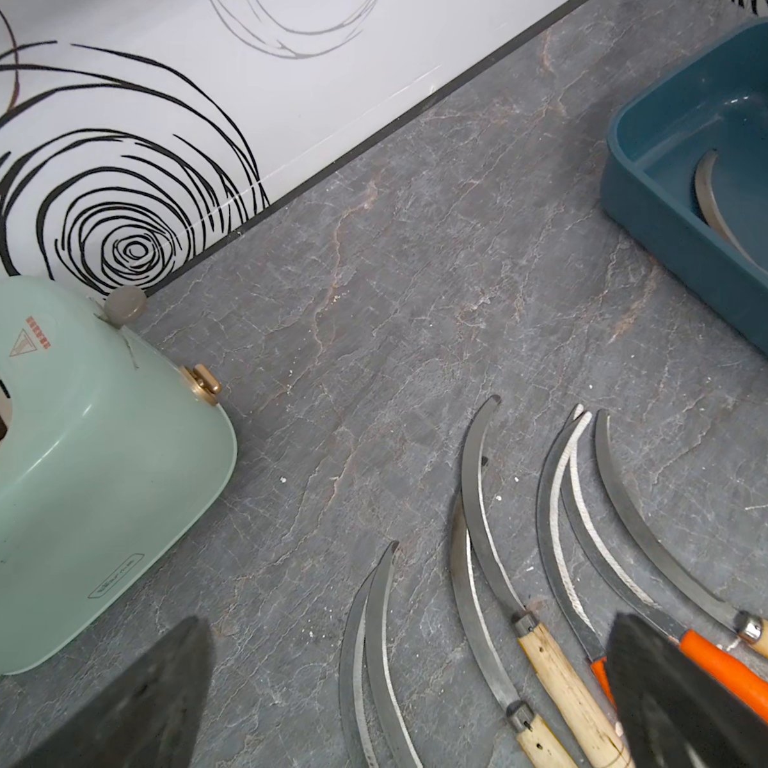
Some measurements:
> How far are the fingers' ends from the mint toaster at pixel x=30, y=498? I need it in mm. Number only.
222
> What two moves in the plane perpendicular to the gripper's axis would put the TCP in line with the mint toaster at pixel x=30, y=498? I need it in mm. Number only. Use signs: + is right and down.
(-188, 55)
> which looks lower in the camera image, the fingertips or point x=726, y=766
point x=726, y=766
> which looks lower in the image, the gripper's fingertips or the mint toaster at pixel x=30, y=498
the gripper's fingertips
